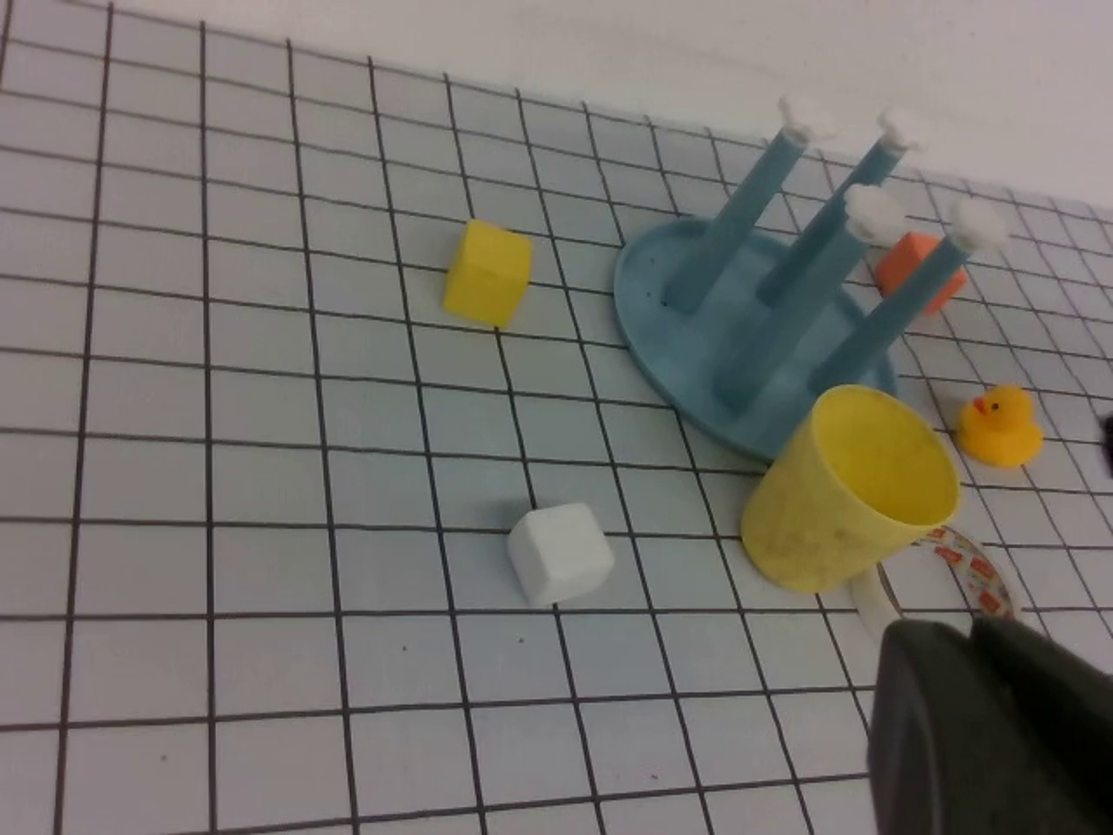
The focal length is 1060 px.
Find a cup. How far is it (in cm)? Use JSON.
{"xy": [882, 461], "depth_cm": 55.9}
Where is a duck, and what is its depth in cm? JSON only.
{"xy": [999, 430], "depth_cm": 67.9}
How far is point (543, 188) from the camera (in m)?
0.712
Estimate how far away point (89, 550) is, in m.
0.433
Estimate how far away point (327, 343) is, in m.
0.552
